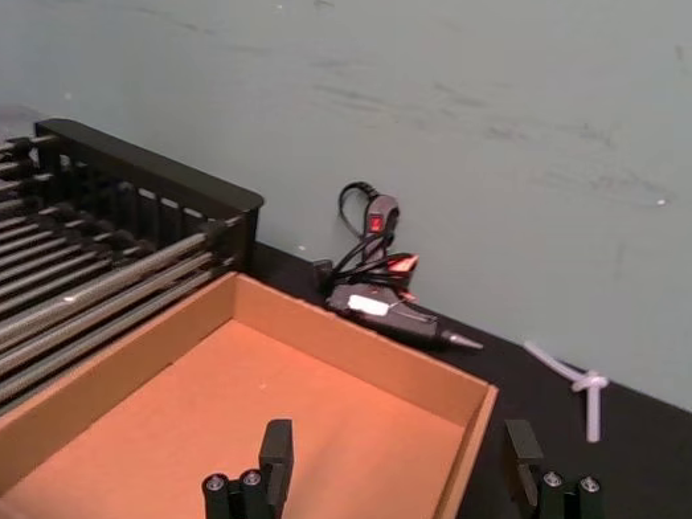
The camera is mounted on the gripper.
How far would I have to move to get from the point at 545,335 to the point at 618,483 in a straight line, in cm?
around 13.0 centimeters

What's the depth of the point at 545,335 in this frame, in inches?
around 16.4 inches

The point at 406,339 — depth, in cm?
around 40.4 centimeters

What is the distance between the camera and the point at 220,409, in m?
around 0.317 meters

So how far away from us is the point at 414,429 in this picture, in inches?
around 12.9 inches

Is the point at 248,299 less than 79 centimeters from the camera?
yes

